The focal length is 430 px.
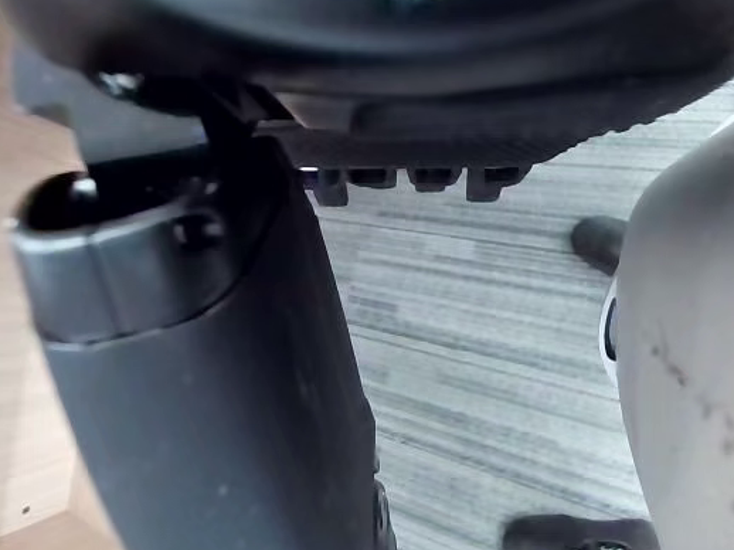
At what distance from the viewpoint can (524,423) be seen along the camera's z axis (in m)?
0.56

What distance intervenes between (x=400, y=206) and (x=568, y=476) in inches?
17.03

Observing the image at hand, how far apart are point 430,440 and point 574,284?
29.5cm

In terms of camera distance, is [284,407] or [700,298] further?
[700,298]

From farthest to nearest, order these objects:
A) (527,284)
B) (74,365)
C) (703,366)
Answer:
(527,284), (703,366), (74,365)

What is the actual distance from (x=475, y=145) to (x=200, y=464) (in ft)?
0.23

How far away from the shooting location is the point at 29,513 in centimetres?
69.6

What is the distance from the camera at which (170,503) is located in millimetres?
62

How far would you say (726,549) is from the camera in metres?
0.11

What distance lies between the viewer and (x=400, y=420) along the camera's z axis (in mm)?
635

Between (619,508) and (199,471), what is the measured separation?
24.27 inches

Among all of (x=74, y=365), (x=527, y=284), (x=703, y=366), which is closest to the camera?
(x=74, y=365)

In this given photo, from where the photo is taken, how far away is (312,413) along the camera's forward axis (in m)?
0.07

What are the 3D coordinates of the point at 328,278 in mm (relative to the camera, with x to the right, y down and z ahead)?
(-7, 1, 75)

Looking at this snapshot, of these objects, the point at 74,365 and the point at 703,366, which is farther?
the point at 703,366

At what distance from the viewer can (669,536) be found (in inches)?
5.36

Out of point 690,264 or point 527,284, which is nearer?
point 690,264

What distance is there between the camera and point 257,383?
2.38 inches

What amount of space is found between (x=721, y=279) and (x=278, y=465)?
0.12m

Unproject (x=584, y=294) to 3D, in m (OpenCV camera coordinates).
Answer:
(0.277, 0.025, 0.543)

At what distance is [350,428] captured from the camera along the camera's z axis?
7.7 centimetres

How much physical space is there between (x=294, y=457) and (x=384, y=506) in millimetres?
50

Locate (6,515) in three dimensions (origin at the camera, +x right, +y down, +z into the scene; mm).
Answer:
(-570, 379, 660)
